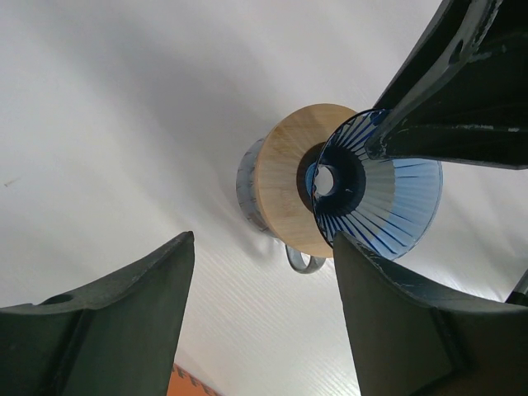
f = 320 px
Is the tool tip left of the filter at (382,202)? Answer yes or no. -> yes
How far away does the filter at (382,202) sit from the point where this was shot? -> 9.3 inches
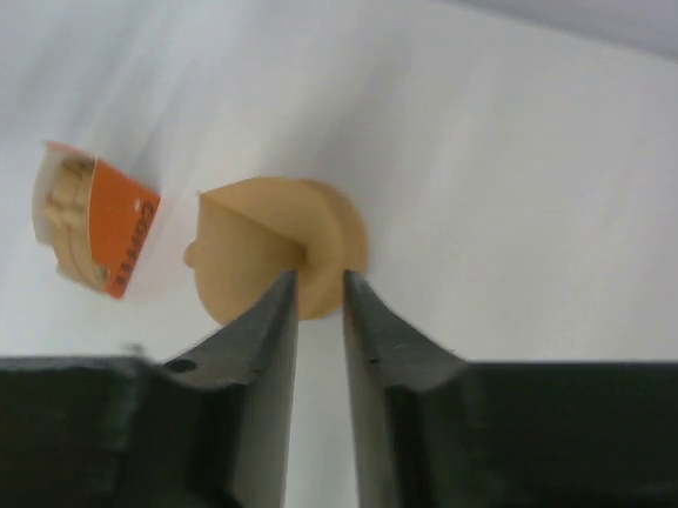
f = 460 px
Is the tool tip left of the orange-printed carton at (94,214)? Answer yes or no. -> no
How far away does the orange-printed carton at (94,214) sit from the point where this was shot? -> 16.6 inches
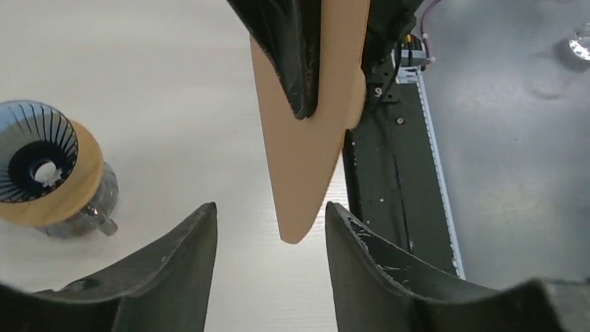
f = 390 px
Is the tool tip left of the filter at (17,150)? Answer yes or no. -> no
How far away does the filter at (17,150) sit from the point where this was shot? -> 15.4 inches
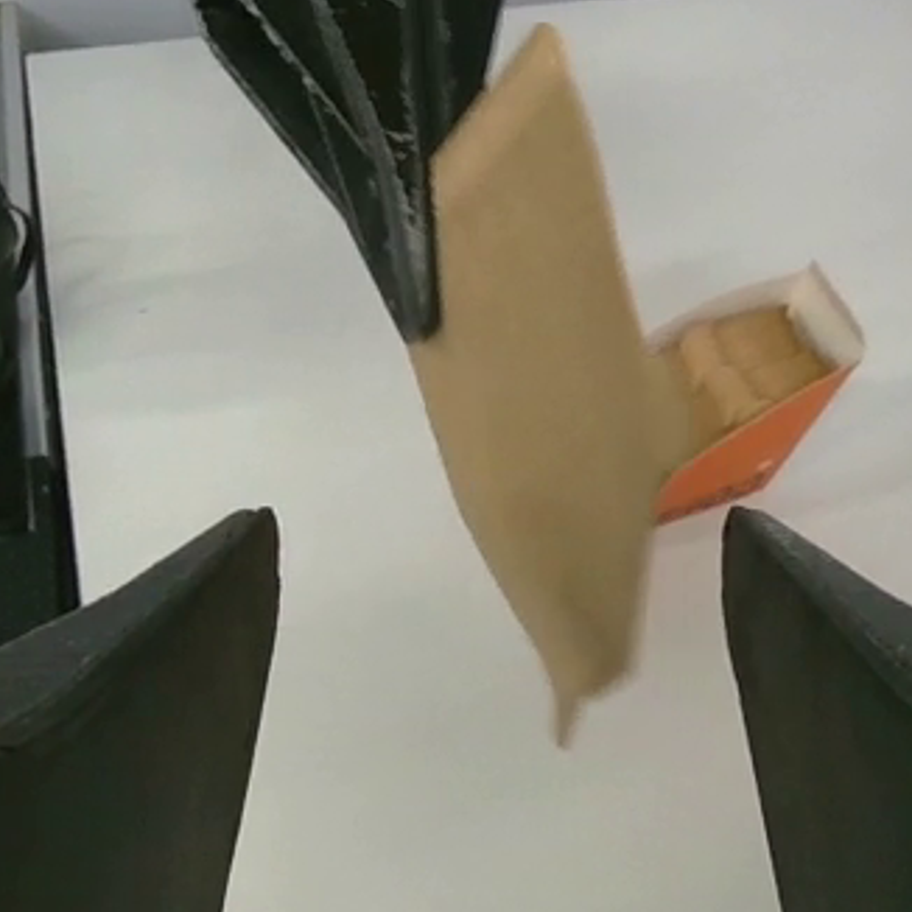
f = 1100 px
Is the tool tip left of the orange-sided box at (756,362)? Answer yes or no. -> yes
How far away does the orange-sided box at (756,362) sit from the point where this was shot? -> 19.8 inches
